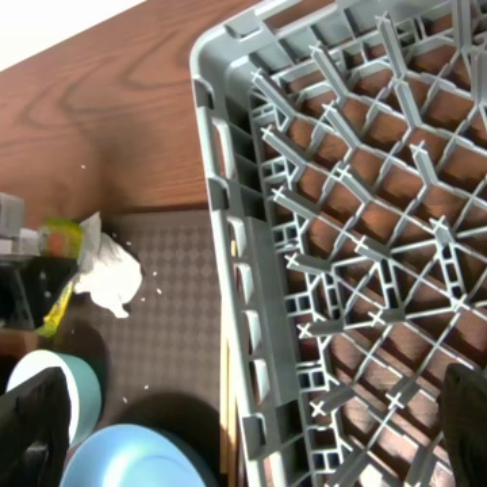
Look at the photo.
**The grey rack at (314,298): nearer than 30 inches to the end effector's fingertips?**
Yes.

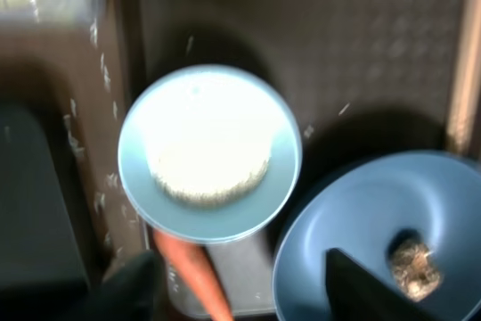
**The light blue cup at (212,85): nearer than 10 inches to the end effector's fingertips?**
Yes.

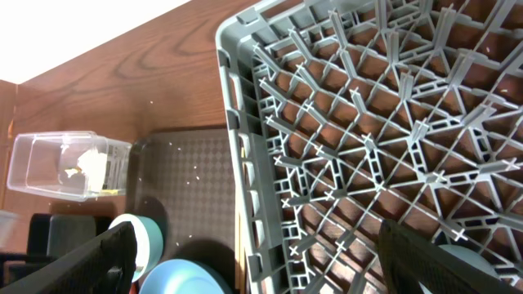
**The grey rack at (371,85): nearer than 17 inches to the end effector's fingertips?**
Yes.

